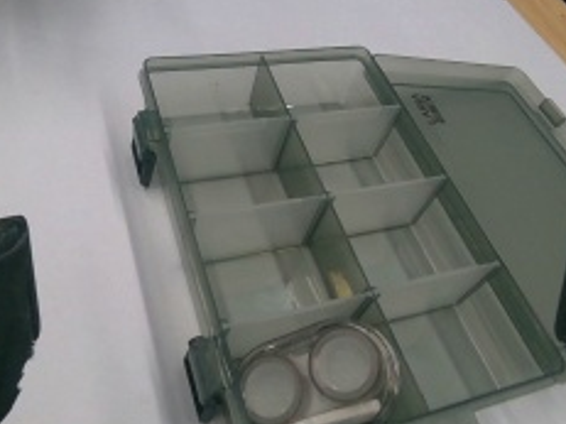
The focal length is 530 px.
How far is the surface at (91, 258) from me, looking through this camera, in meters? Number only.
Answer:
0.240
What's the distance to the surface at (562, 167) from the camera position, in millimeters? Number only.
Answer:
341
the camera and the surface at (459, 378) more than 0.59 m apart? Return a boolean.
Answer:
false
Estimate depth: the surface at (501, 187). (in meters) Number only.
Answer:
0.317
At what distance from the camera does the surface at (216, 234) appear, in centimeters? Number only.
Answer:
23.3
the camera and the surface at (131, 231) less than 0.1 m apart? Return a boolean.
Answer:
false
